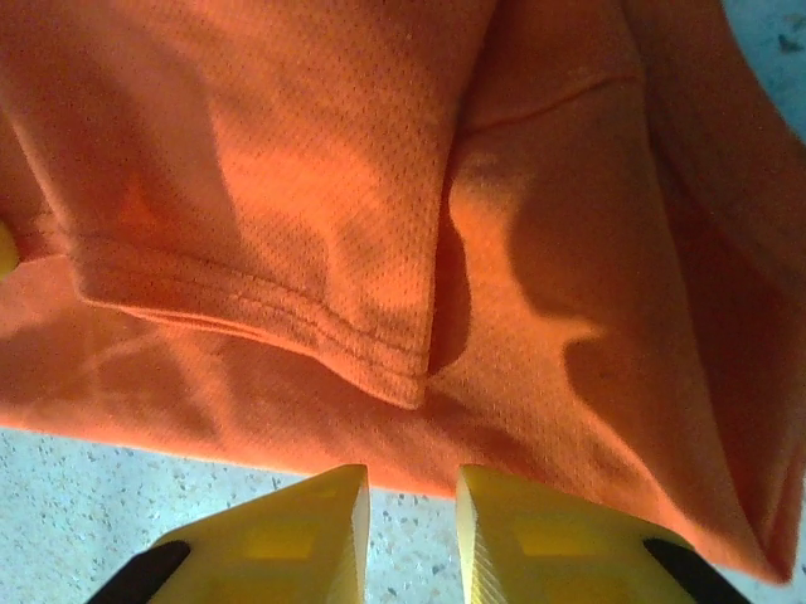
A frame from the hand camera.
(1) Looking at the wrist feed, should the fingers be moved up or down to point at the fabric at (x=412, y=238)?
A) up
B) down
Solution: A)
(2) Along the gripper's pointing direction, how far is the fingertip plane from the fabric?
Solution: 1.4 cm
